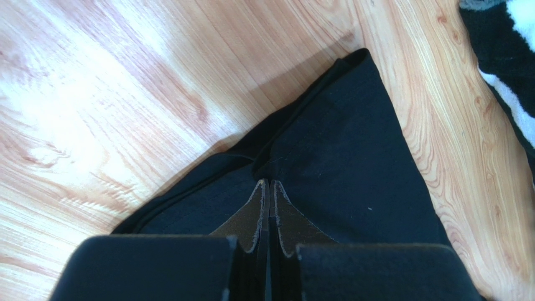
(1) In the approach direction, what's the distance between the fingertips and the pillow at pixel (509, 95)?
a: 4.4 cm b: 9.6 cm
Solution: b
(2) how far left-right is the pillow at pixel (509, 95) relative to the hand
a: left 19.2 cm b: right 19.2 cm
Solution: b
